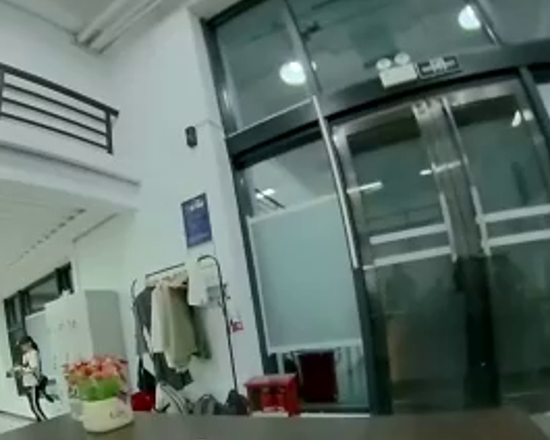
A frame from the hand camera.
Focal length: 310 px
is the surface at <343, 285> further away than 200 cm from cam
Yes
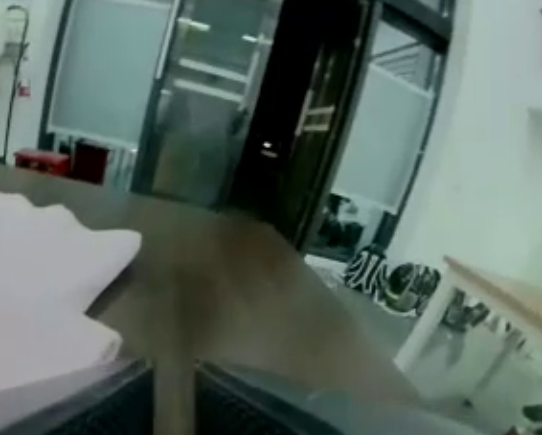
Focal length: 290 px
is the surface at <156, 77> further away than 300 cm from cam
No
